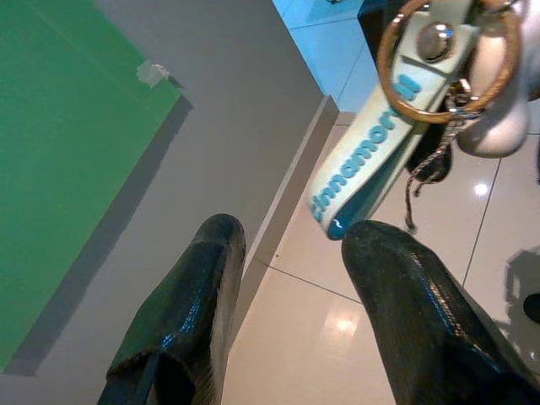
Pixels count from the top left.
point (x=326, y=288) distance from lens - 93.2 centimeters
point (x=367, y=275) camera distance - 8.9 centimeters
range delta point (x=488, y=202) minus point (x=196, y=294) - 78.0 centimeters
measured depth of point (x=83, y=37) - 57.5 centimeters
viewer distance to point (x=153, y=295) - 6.8 centimeters
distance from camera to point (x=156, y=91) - 69.7 centimeters
